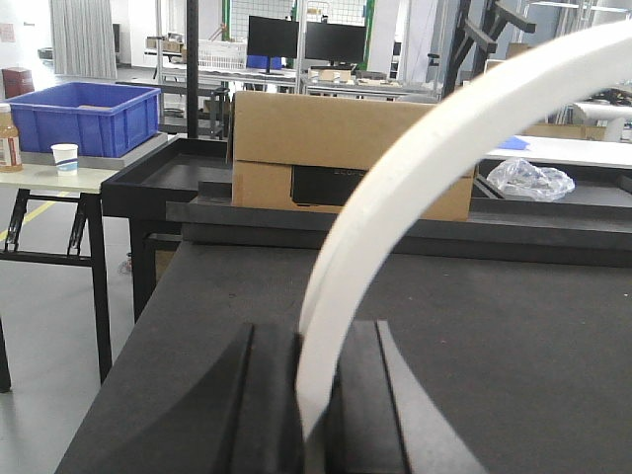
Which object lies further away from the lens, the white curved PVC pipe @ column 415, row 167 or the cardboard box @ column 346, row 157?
The cardboard box.
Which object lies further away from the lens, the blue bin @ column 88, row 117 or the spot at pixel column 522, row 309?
The blue bin @ column 88, row 117.
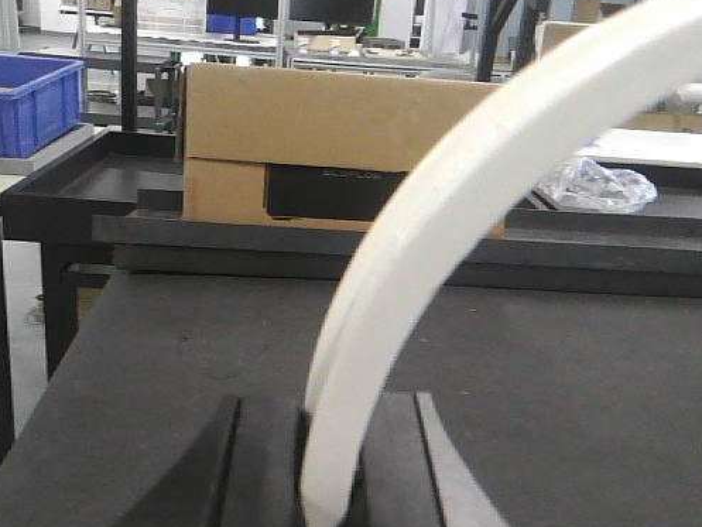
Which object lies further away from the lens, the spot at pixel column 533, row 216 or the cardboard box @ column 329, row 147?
The spot at pixel column 533, row 216.
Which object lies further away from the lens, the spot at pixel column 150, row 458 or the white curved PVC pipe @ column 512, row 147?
The spot at pixel column 150, row 458.
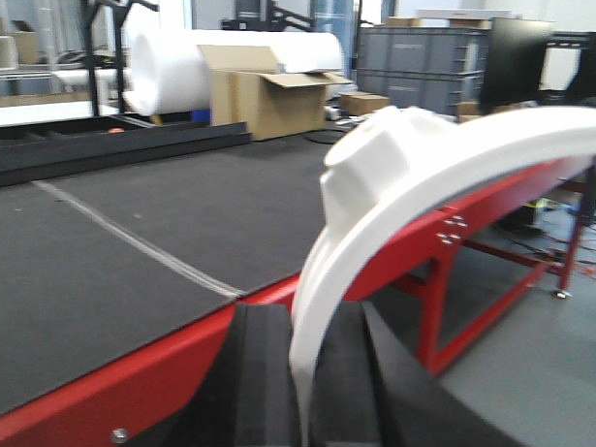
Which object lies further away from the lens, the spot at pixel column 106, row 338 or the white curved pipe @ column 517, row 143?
The spot at pixel column 106, row 338.
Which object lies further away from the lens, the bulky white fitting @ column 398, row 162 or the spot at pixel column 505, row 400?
The spot at pixel column 505, row 400.
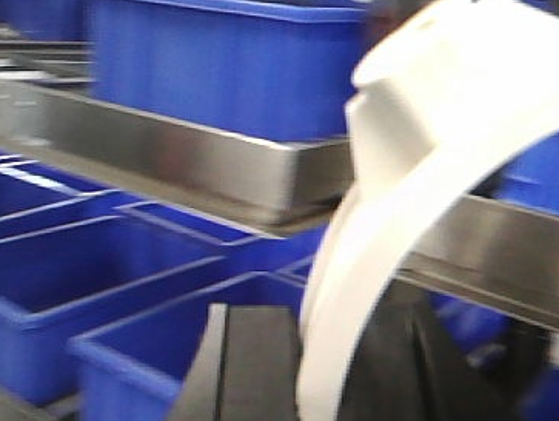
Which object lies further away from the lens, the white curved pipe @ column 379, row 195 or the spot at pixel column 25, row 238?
The spot at pixel column 25, row 238.
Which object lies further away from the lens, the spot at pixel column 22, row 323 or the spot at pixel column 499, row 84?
The spot at pixel column 22, row 323.
